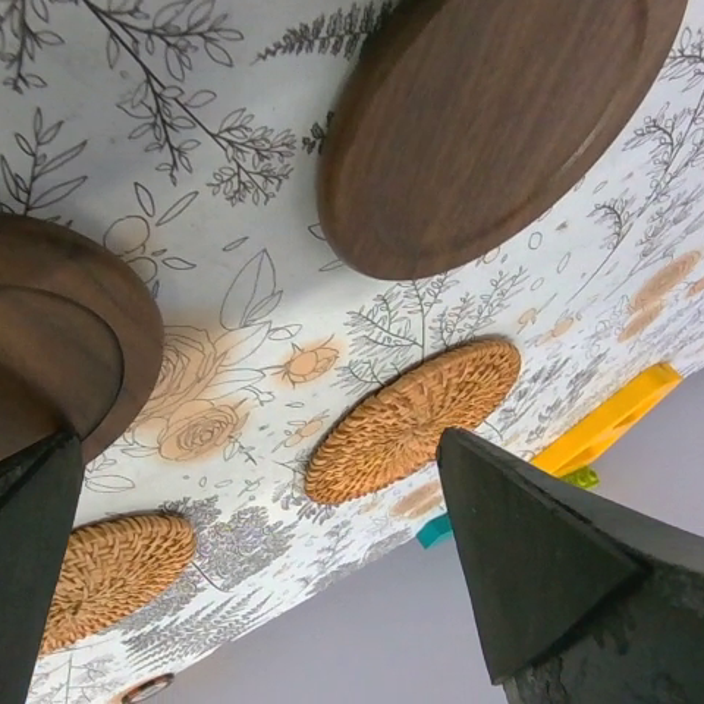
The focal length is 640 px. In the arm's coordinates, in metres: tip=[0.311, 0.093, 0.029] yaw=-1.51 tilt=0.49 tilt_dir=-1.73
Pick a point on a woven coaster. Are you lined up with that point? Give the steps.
Woven coaster: pixel (448, 395)
Spot straight below the gripper: (210, 354)
Gap right in the picture ≈ 0.094 m
Gap up in the picture ≈ -0.085 m
Picture right, in the arm's axes = (cos(yaw), sin(yaw)) = (cos(-1.51), sin(-1.51)) = (0.061, -0.998)
Picture up, in the arm's axes = (-sin(yaw), cos(yaw)) = (0.998, 0.061)
Move = gap right × picture right + gap up × picture up = 0.094 × (0.061, -0.998) + (-0.085) × (0.998, 0.061) = (-0.079, -0.099) m
Target = tip + move = (0.311, 0.093) + (-0.079, -0.099) = (0.232, -0.006) m
Distance to move = √((-0.079)² + (-0.099)²) = 0.127 m
Lined up (within 0.02 m)? 0.127 ≥ 0.02, so no
